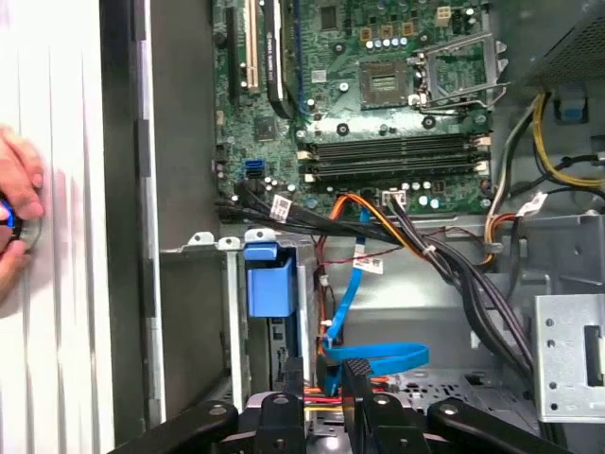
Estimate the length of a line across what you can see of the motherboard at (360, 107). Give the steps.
Physical span: about 24.9 cm
Opposite edges: (216, 107), (491, 107)
Span in pixels = 491 - 216 = 275 px
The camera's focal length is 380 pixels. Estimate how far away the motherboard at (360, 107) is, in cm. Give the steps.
Depth = focal length * physical span / span in pixels = 380 * 24.9 / 275 = 34.4 cm
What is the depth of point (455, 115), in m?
0.325
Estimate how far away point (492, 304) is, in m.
0.243
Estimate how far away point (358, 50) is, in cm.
33.9
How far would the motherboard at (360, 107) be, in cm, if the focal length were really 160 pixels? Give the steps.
Depth = focal length * physical span / span in pixels = 160 * 24.9 / 275 = 14.5 cm
